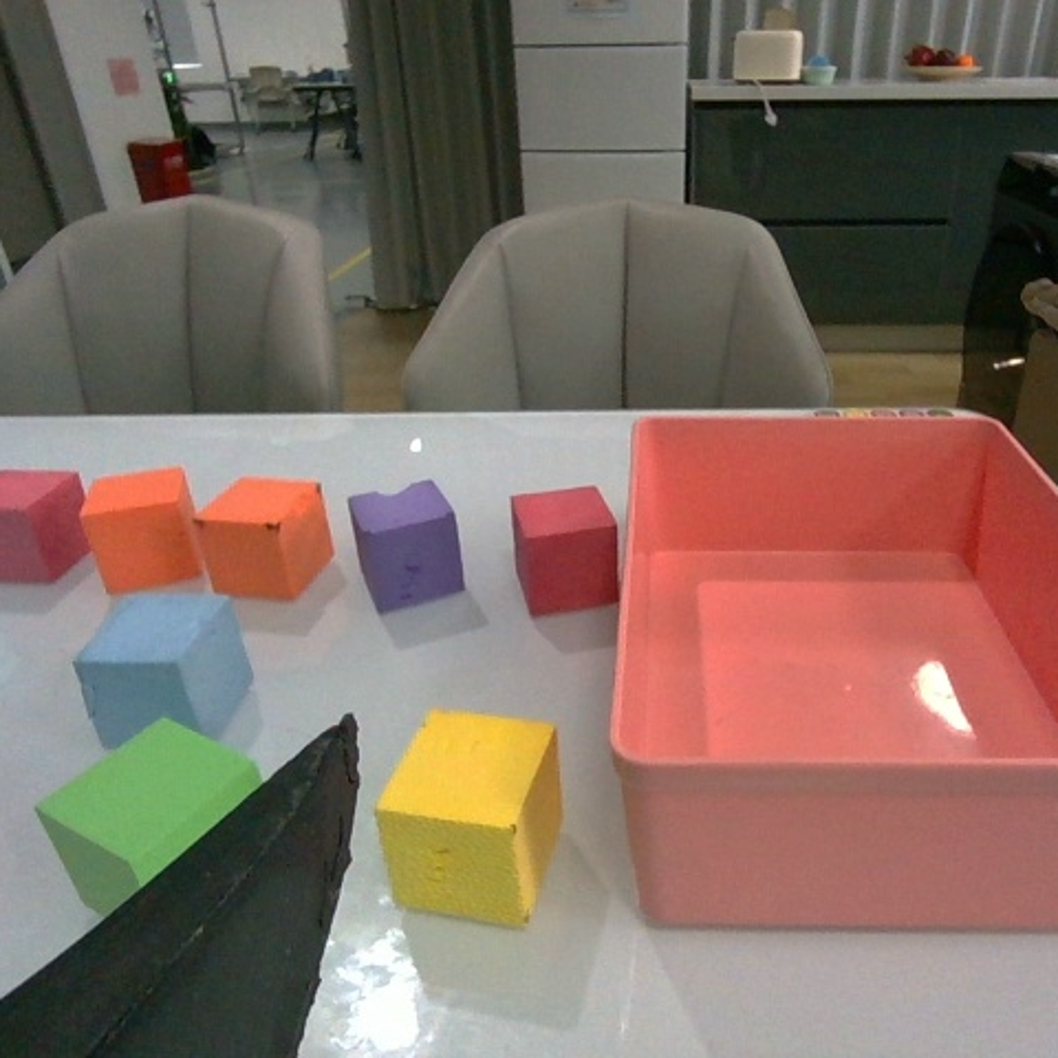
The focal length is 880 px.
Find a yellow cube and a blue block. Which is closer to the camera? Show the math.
Yellow cube: pixel (472, 803), depth ≈ 35.2 cm
Blue block: pixel (168, 655), depth ≈ 44.0 cm
Comparison: 35.2 < 44.0
Closer to the camera: yellow cube
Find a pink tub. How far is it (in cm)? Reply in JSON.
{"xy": [880, 629], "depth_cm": 55.4}
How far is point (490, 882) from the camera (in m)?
0.361
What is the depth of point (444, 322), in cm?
96.4
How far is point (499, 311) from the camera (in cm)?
100.8
